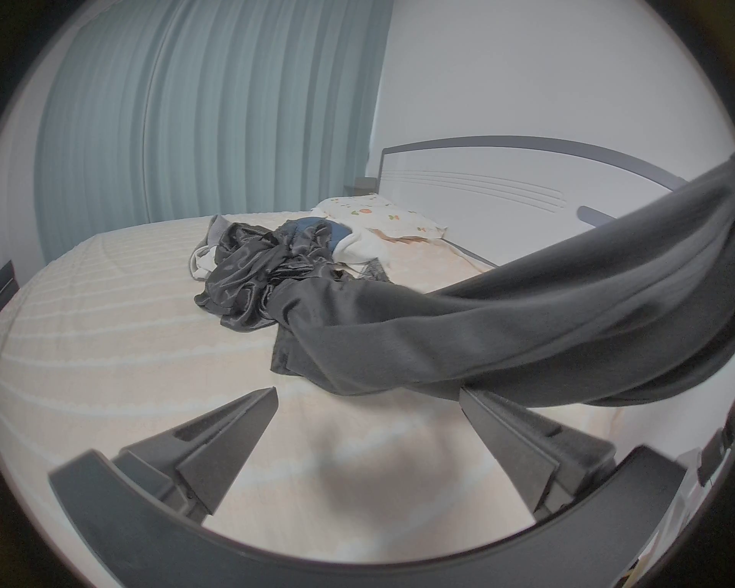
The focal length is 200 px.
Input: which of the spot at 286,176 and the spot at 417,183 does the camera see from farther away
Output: spot at 286,176
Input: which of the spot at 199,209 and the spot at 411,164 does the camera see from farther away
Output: spot at 199,209
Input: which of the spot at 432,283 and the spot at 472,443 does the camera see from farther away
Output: spot at 432,283
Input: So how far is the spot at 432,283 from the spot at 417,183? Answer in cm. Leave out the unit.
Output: 68.4
